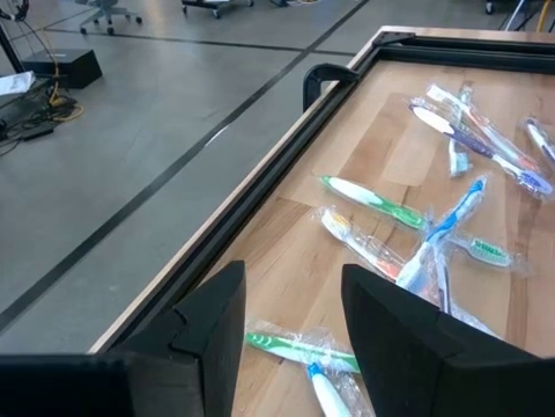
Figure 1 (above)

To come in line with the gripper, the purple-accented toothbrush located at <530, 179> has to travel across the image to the left.
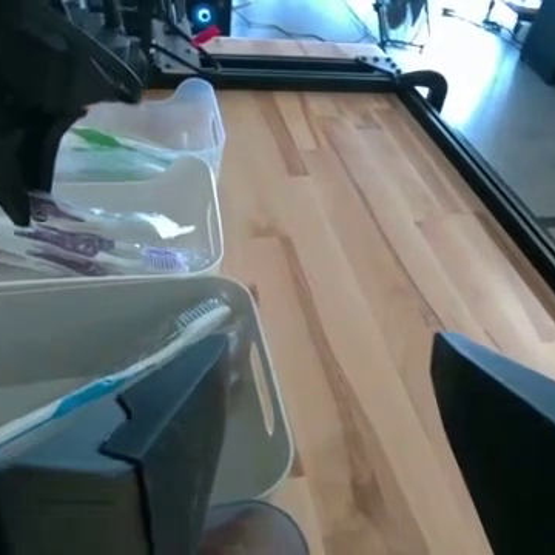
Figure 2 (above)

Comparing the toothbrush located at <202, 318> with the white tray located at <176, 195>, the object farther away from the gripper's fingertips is the white tray.
